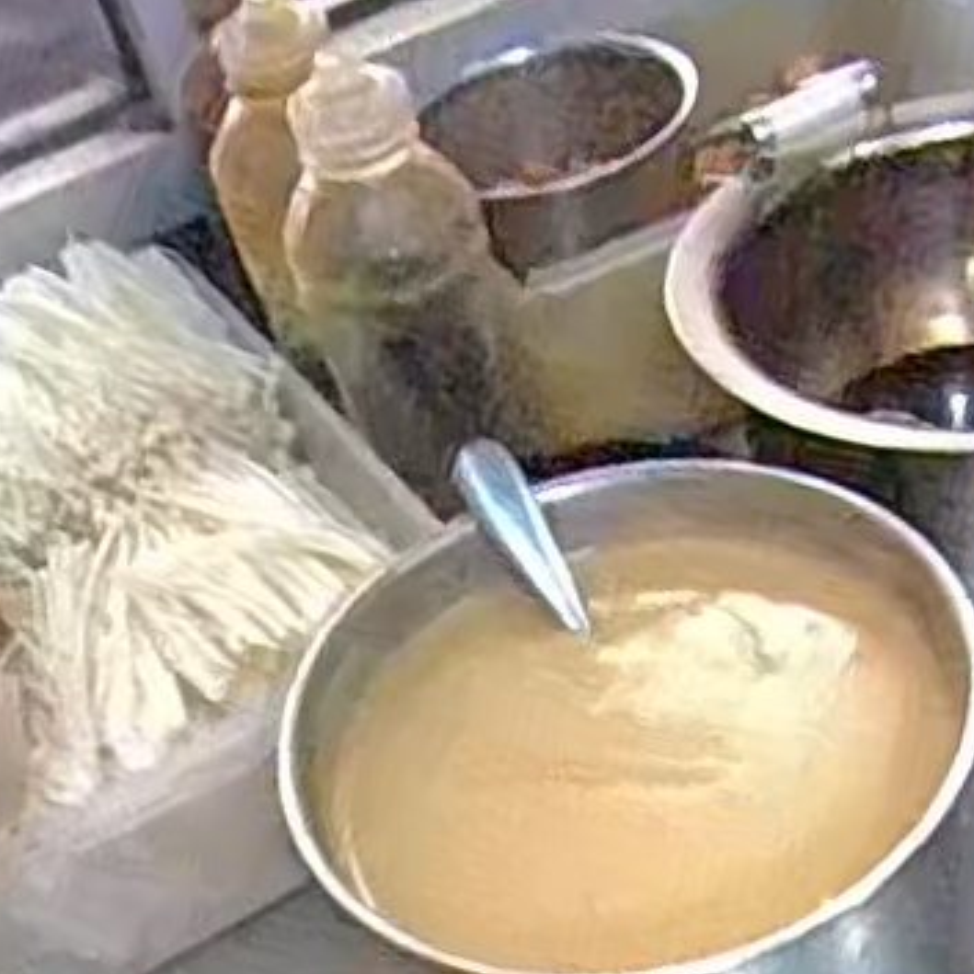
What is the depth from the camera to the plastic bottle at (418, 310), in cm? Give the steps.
Edge pixels: (288, 110), (458, 508)
Actual size across the line of sight: about 15.5 cm
Size in pixels = sqrt((458 - 288)^2 + (508 - 110)^2) = 433 px
Focal length: about 1850 px
Depth = focal length * actual size / size in pixels = 1850 * 15.5 / 433 = 66.2 cm
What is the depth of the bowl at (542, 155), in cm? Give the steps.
Edge pixels: (466, 179), (698, 72)
Actual size across the line of sight: about 11.1 cm
Size in pixels = sqrt((698 - 466)^2 + (179 - 72)^2) = 255 px
Depth = focal length * actual size / size in pixels = 1850 * 11.1 / 255 = 80.5 cm
